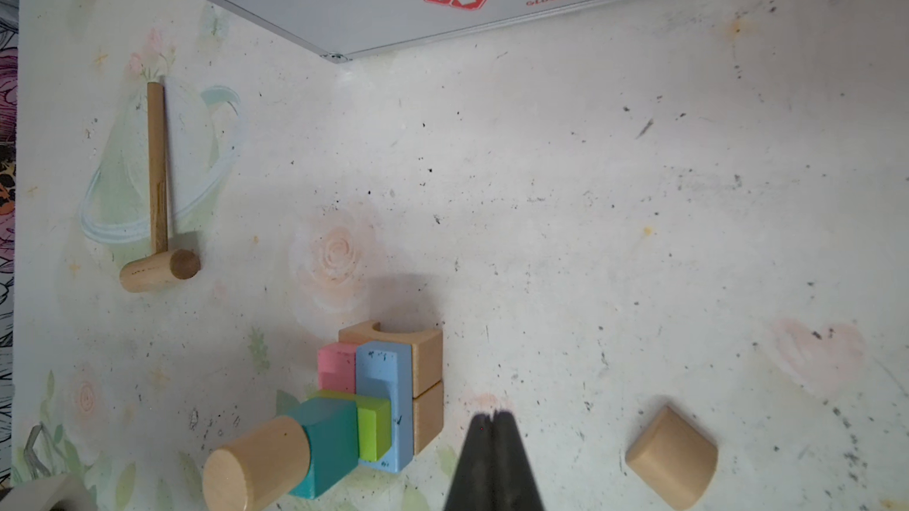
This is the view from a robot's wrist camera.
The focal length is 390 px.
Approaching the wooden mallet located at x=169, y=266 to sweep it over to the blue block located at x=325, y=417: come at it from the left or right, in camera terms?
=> left
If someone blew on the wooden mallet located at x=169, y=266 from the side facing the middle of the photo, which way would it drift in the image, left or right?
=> left
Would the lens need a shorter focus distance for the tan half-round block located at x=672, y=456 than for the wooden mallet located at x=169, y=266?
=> yes
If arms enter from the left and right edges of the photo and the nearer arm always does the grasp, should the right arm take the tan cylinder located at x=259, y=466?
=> no
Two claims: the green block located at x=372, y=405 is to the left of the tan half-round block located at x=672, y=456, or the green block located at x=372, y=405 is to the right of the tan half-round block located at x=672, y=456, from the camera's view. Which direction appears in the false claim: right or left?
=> right
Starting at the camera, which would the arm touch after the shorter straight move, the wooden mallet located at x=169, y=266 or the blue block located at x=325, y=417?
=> the blue block
